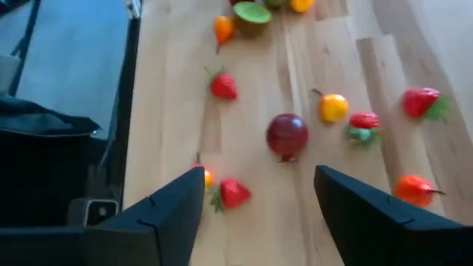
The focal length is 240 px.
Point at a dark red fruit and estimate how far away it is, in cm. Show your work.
Position in the image: (286, 132)
Endpoints: (272, 119), (300, 150)
Size in the image = sqrt((300 - 272)**2 + (150 - 119)**2) = 42 px
Real size ~ 4.4 cm
Depth = focal length * real size / size in the image = 240 * 4.4 / 42 = 25.1 cm
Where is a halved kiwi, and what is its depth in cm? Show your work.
Position in the image: (253, 15)
Endpoints: (235, 19), (270, 19)
Size in the image = 270 - 235 = 35 px
Real size ~ 4.7 cm
Depth = focal length * real size / size in the image = 240 * 4.7 / 35 = 32.2 cm
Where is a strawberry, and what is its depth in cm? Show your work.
Position in the image: (232, 194)
Endpoints: (217, 186), (238, 206)
Size in the image = sqrt((238 - 217)**2 + (206 - 186)**2) = 29 px
Real size ~ 3.2 cm
Depth = focal length * real size / size in the image = 240 * 3.2 / 29 = 26.5 cm
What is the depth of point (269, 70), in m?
0.320
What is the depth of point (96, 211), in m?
0.264
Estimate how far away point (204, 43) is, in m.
0.356
